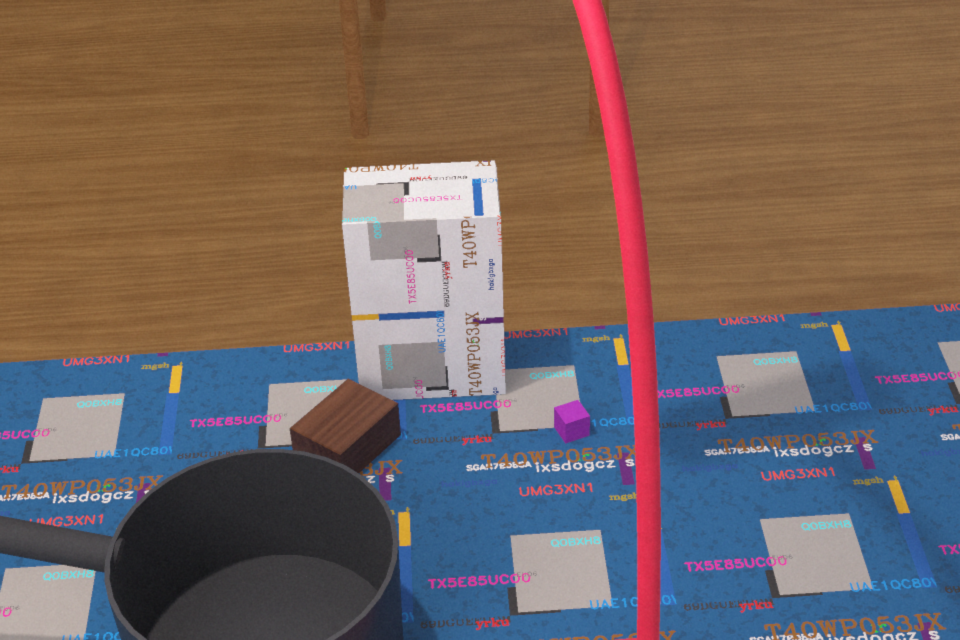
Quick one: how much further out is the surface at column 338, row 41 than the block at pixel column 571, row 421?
169.5 centimeters
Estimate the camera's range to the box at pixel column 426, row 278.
110.1 centimeters
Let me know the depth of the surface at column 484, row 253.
109.0 centimeters
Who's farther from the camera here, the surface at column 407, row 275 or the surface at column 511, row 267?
The surface at column 511, row 267
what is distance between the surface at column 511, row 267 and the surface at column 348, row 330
26.1 centimeters
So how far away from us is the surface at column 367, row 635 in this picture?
90.6 centimeters
